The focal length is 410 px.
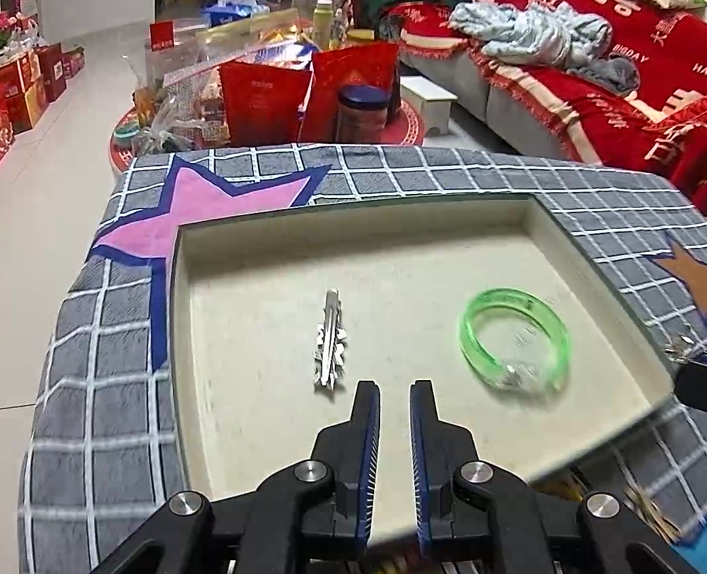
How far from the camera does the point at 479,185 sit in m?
0.400

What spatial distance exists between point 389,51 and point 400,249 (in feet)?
1.919

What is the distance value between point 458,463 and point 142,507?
6.64 inches

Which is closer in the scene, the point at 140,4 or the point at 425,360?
the point at 425,360

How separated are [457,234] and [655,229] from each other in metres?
0.290

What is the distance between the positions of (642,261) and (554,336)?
0.641 feet

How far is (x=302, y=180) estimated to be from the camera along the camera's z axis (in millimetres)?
368

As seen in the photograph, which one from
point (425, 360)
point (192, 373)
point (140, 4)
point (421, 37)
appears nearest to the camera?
point (192, 373)

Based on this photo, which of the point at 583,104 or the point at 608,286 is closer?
the point at 608,286

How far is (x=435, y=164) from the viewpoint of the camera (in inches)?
16.13

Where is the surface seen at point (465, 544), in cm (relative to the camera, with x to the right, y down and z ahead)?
(2.0, 4.9, 6.4)

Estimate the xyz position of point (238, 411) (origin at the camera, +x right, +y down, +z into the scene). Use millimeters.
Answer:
(-63, 67, 207)

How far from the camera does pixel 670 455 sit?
0.196 meters

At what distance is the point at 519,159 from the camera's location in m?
0.442

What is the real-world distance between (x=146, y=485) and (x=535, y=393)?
22.8 cm

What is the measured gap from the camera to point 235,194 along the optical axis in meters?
0.346

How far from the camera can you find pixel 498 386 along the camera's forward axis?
22.8cm

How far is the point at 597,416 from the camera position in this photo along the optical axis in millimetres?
218

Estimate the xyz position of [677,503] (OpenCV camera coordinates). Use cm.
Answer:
(20.5, 14.2, 17.2)

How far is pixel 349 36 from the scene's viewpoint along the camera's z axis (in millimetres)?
887

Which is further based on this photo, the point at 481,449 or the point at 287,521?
the point at 481,449

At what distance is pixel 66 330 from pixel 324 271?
7.51 inches

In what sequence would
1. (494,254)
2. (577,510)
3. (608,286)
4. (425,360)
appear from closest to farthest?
1. (577,510)
2. (425,360)
3. (608,286)
4. (494,254)
